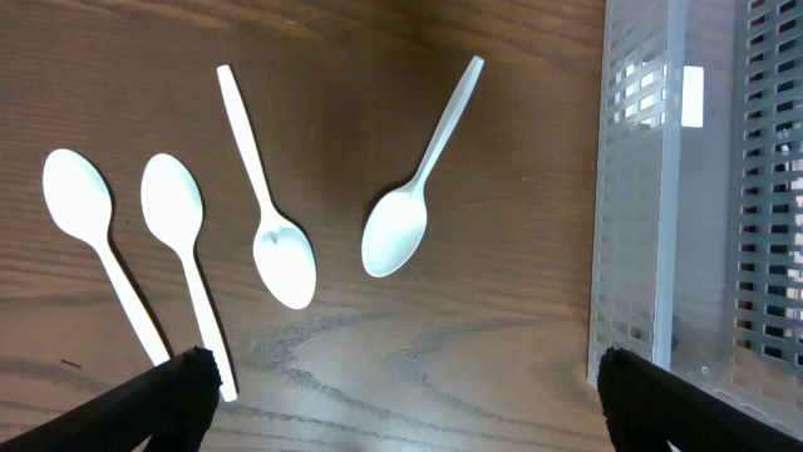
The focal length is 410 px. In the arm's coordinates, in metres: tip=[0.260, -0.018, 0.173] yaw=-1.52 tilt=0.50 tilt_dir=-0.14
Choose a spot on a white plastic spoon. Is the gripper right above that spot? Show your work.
White plastic spoon: pixel (282, 250)
Going straight down, the gripper lands at: (375, 285)
Gap right in the picture ≈ -0.063 m
Gap up in the picture ≈ 0.023 m
Picture right, in the arm's axes = (cos(yaw), sin(yaw)) = (cos(-1.52), sin(-1.52)) = (0.051, -0.999)
Picture up, in the arm's axes = (-sin(yaw), cos(yaw)) = (0.999, 0.051)
Move = gap right × picture right + gap up × picture up = -0.063 × (0.051, -0.999) + 0.023 × (0.999, 0.051) = (0.020, 0.064) m
Target = tip + move = (0.260, -0.018) + (0.020, 0.064) = (0.280, 0.046) m
Distance to move = √(0.020² + 0.064²) = 0.067 m
Lined up (within 0.02 m)? 0.067 ≥ 0.02, so no
